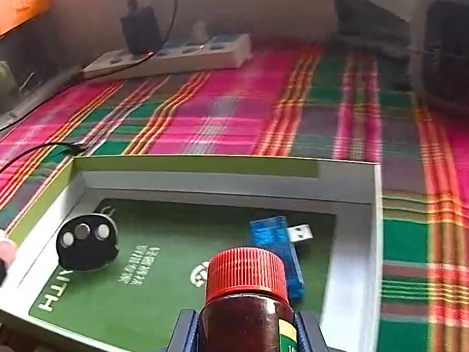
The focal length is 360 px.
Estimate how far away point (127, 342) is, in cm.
19.3
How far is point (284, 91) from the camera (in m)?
0.373
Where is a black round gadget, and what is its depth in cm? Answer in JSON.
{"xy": [85, 242], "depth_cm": 22.8}
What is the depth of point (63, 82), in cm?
56.2
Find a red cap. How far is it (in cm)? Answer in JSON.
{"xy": [243, 269], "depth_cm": 11.6}
